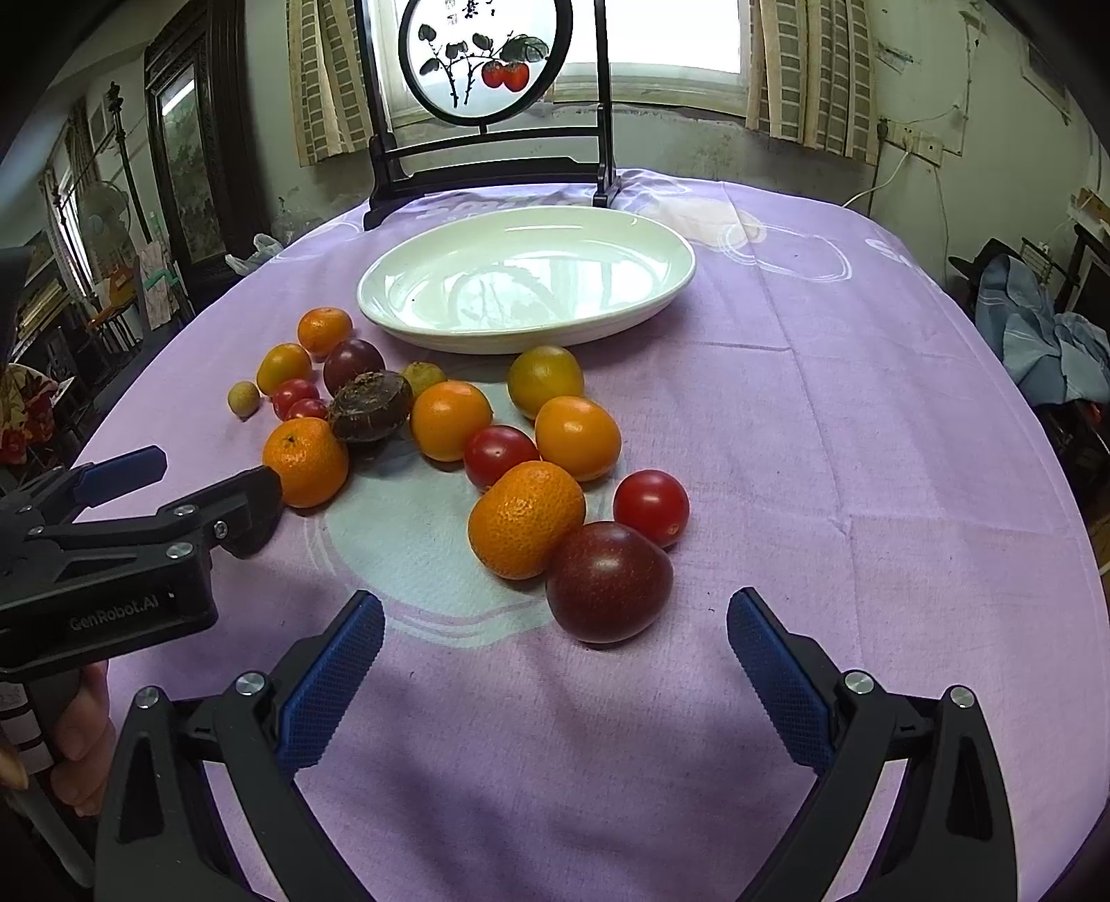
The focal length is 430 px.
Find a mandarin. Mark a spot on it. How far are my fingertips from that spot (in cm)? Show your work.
Where the fingertips would meet: pixel (560, 590), depth ≈ 12.9 cm
Mandarin: pixel (526, 519), depth ≈ 13.8 cm
Forward = object depth − fingertip depth = 13.8 − 12.9 = 0.9 cm
Right of the fingertips ≈ -1.1 cm
Down from the fingertips ≈ -2.1 cm
Distance = √(forward² + right² + down²) = √(0.9² + (-1.1)² + (-2.1)²) = 2.5 cm
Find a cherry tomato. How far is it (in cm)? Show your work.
Location: (651, 507)
Opposite edges: (620, 484), (687, 524)
Span in the image = √((687 − 620)² + (524 − 484)²) = 78 px
Physical span ≈ 2.9 cm
Depth = focal length × physical span / span in the image = 430 × 2.9 / 78 = 16.0 cm
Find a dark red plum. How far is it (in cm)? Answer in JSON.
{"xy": [609, 581], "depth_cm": 12.1}
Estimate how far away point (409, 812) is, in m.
0.10
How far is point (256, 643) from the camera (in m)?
0.14
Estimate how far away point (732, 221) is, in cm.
39.9
